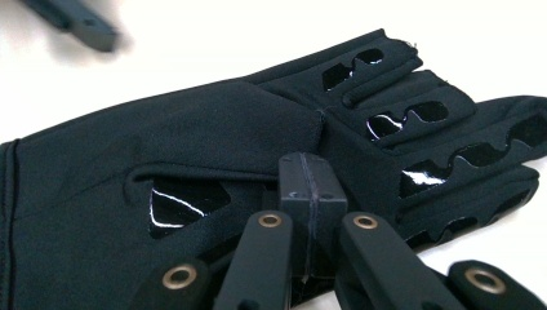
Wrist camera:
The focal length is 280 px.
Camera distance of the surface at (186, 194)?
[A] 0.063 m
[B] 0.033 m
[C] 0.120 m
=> [C]
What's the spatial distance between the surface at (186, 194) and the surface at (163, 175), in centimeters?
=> 1.4 cm
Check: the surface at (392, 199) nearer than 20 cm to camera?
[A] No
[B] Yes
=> [B]
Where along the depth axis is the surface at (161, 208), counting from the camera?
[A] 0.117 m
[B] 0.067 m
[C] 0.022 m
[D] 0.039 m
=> [A]
